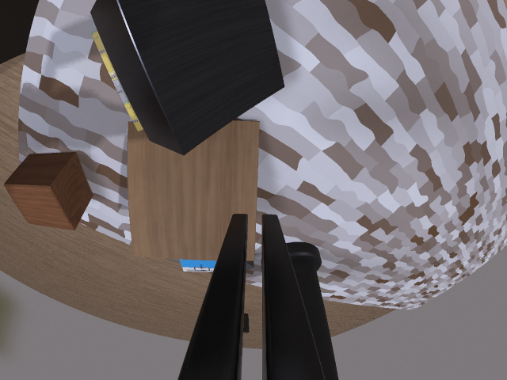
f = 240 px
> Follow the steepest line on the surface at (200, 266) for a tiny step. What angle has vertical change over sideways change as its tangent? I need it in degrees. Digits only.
0
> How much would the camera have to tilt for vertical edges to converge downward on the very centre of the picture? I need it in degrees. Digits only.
42
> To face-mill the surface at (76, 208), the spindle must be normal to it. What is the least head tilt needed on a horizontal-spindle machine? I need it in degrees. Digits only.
0
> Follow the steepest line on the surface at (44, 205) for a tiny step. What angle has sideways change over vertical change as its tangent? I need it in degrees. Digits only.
90
